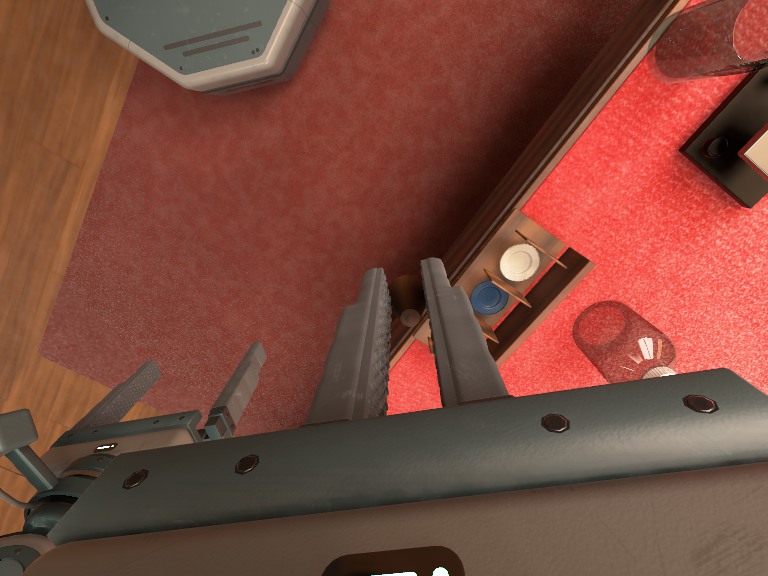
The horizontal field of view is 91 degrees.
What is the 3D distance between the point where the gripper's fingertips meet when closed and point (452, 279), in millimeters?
418

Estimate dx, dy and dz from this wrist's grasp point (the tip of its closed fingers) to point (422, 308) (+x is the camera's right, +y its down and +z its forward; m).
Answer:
(0.008, 0.013, -0.012)

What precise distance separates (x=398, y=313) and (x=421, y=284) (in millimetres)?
26

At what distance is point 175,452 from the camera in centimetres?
8.2

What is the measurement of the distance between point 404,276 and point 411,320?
3.3cm

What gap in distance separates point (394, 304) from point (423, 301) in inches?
0.61

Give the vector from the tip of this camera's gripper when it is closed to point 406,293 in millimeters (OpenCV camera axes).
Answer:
(0, 5, -10)

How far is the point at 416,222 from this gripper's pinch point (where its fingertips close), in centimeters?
115.1

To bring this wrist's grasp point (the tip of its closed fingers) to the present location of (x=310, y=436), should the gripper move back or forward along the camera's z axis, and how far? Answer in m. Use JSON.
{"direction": "back", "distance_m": 0.131}

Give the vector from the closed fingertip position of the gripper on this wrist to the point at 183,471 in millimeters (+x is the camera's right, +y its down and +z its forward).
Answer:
(-52, 39, -132)

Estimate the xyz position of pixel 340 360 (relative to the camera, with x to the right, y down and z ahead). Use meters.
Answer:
(-0.014, 0.024, 0.123)

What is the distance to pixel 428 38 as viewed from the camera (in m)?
1.113

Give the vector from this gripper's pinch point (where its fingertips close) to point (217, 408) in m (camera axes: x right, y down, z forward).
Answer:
(-0.163, 0.112, 0.136)

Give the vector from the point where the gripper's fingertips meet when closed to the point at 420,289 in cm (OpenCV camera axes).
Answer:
(0.8, 0.3, -0.3)

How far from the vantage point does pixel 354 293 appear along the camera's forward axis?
1.443 m

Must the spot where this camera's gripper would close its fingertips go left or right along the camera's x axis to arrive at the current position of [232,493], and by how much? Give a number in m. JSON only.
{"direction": "left", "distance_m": 0.039}

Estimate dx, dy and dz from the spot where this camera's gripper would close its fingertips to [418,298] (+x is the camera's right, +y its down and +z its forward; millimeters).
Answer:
(6, 8, -11)

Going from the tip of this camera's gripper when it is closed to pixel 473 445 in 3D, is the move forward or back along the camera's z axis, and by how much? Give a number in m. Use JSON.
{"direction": "back", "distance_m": 0.141}

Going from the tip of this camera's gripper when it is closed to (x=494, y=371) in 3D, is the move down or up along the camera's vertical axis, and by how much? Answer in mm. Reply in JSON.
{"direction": "down", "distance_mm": 25}

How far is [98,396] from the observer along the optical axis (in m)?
1.678
